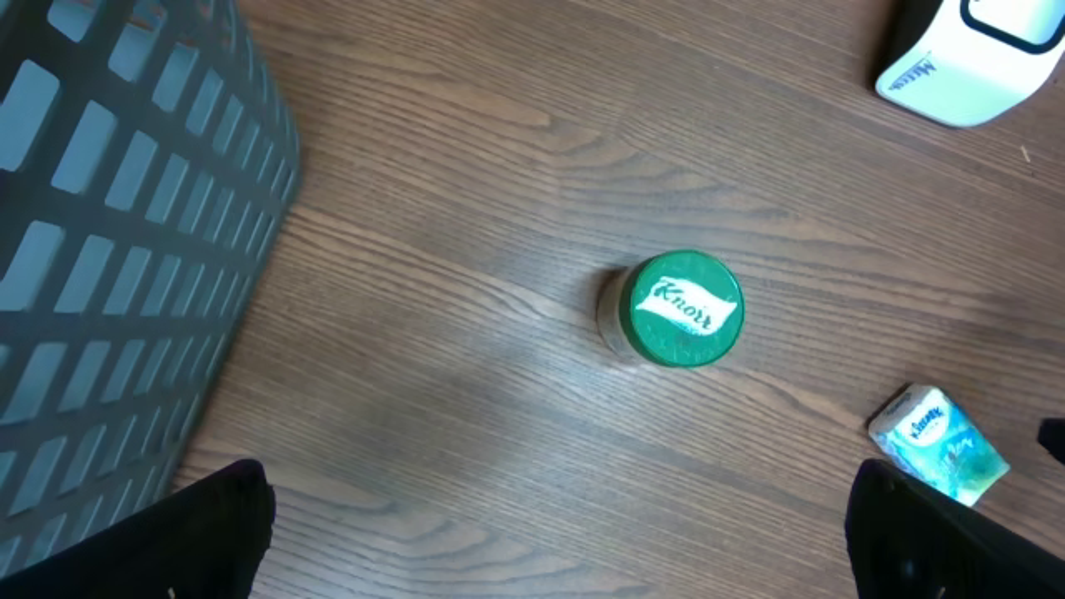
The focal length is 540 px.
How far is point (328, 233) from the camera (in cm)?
36.4
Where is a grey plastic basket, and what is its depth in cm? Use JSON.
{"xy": [150, 138], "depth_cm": 17.8}
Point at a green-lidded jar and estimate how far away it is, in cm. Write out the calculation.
Position in the image: (671, 315)
Edge pixels: (671, 252), (671, 366)
Span in the image = 366 - 252 = 114 px
Physical span ≈ 6.3 cm
Distance = focal length × physical span / span in the image = 540 × 6.3 / 114 = 29.8 cm
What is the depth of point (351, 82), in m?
0.373
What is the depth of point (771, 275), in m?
0.391
